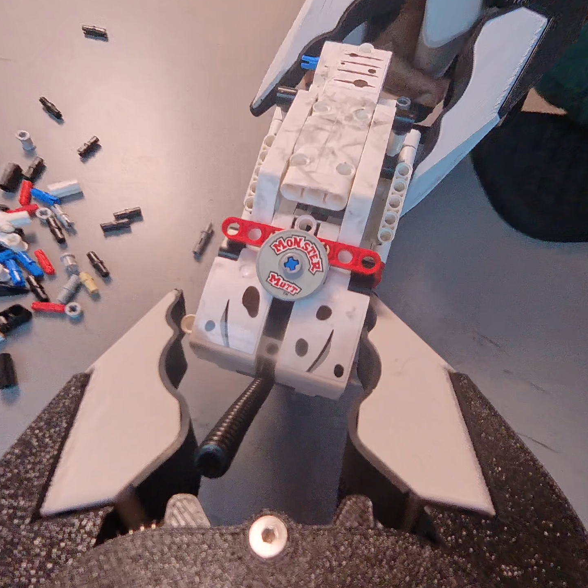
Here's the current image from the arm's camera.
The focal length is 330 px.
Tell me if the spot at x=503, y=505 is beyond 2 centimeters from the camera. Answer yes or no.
Yes
